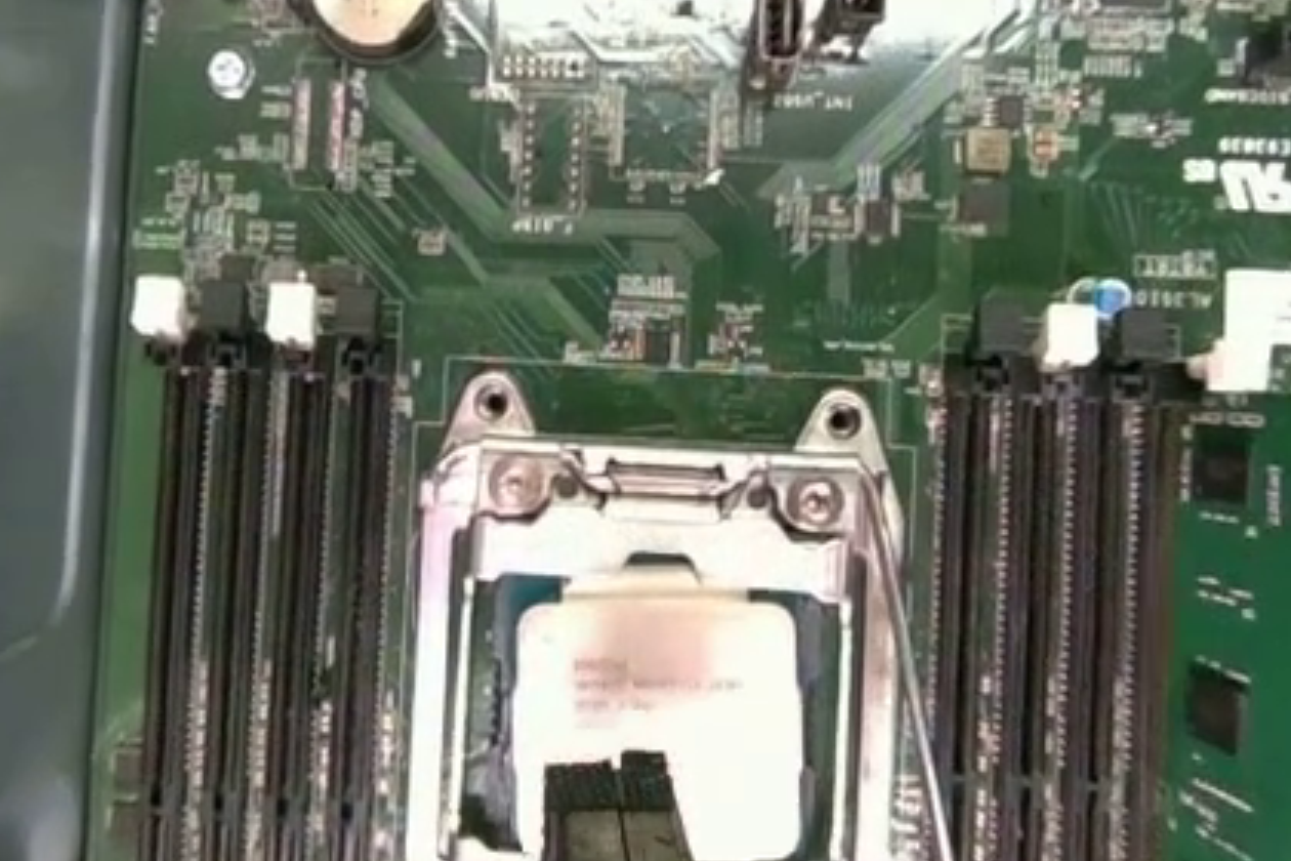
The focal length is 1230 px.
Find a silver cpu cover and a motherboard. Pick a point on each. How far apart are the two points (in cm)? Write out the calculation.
Silver cpu cover: at (674, 601), depth ≈ 18.6 cm
Motherboard: at (865, 333), depth ≈ 19.4 cm
Difference across the image ≈ 5.1 cm
Depth difference = 19.4 − 18.6 = 0.8 cm
Total distance = √(difference across the image² + depth difference²) = √(5.1² + 0.8²) = 5.2 cm
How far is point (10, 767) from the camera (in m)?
0.177
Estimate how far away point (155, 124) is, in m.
0.203
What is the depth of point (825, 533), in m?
0.187
